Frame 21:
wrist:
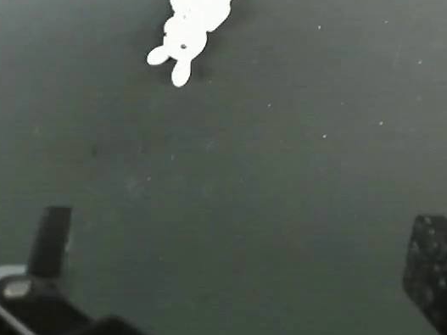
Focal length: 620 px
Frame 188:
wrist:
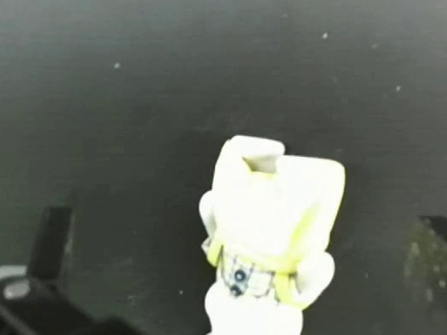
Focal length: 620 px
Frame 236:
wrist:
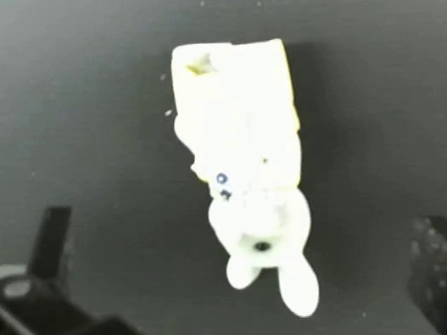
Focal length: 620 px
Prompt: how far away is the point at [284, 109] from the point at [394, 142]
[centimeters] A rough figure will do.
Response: 5 centimeters

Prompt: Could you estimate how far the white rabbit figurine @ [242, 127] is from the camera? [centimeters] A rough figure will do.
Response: 19 centimeters

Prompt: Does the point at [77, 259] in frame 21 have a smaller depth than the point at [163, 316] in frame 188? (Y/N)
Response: N

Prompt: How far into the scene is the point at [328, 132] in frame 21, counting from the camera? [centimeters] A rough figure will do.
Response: 54 centimeters

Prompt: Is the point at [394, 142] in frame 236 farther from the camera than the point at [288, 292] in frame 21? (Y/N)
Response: N

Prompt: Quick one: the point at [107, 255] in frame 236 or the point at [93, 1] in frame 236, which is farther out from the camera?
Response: the point at [107, 255] in frame 236

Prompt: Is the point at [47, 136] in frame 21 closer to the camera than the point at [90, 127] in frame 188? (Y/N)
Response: N

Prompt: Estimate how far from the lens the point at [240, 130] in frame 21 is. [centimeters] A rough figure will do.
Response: 53 centimeters

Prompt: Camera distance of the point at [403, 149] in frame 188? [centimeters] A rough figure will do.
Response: 22 centimeters

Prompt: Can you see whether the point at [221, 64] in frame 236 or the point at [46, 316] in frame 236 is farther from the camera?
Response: the point at [221, 64] in frame 236

